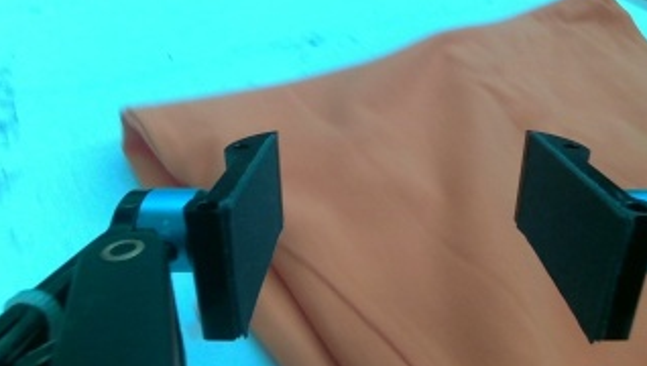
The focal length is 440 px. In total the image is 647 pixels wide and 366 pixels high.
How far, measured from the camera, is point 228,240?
3.06 inches

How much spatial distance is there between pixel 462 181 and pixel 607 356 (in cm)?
9.6

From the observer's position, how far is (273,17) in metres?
0.326

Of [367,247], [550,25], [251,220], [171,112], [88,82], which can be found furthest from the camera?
[550,25]

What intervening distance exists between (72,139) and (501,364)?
21.0 centimetres

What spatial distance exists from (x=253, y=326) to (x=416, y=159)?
12.1 centimetres

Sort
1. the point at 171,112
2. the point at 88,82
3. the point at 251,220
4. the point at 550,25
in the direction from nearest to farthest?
the point at 251,220
the point at 171,112
the point at 88,82
the point at 550,25

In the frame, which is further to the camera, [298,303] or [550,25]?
[550,25]

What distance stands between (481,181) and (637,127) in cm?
15.8

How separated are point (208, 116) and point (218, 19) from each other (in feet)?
0.413

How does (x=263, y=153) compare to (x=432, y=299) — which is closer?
(x=263, y=153)

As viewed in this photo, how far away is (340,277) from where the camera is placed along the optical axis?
0.171 m

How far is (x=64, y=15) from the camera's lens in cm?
28.9

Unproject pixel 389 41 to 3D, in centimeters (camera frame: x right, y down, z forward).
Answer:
(5.0, -10.7, 32.5)

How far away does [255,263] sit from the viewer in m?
0.090

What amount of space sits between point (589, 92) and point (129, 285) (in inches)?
13.56

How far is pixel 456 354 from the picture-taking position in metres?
0.159

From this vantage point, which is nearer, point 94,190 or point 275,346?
point 275,346

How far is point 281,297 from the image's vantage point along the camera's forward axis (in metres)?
0.167

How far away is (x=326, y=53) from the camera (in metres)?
0.300

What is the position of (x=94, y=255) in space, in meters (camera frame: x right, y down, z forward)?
(-0.035, 0.011, 0.071)

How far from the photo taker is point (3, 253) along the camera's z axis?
0.172 metres

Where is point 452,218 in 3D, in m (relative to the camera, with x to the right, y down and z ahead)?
(0.060, 0.016, 0.200)
